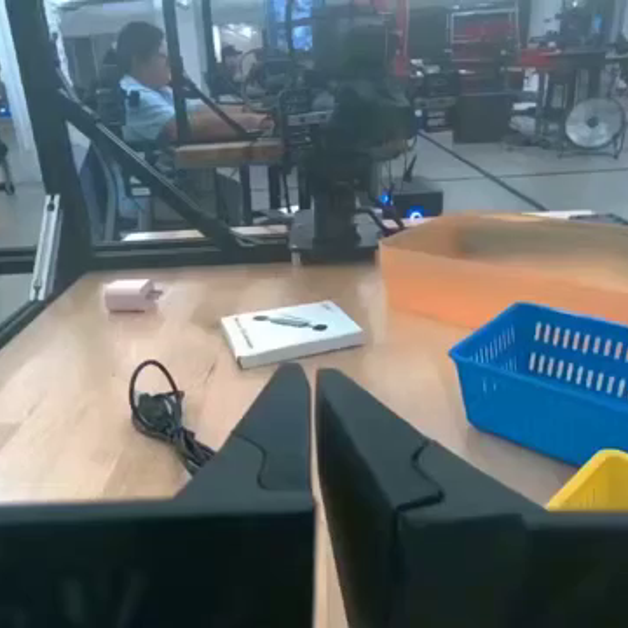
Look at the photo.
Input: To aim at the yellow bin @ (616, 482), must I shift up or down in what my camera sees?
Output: Down.
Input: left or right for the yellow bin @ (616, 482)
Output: Right.
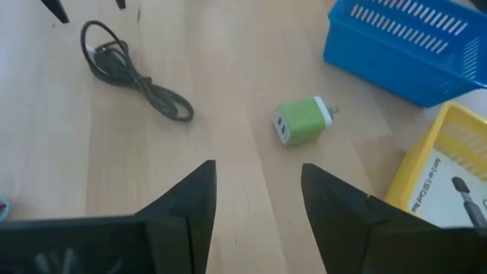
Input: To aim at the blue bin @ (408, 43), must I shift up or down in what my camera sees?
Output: Up.
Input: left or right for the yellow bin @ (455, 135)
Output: Right.
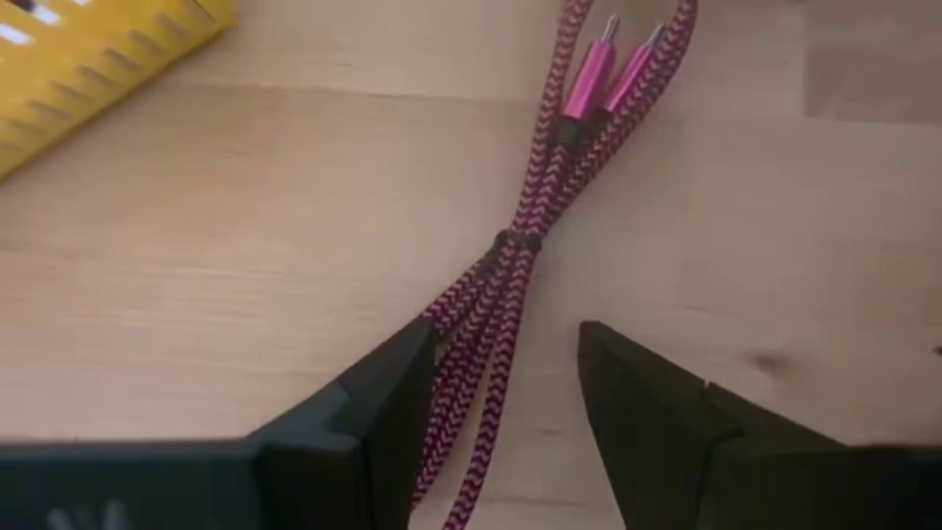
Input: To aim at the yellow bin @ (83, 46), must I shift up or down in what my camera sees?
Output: Up.
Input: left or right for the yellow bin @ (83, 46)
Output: Left.
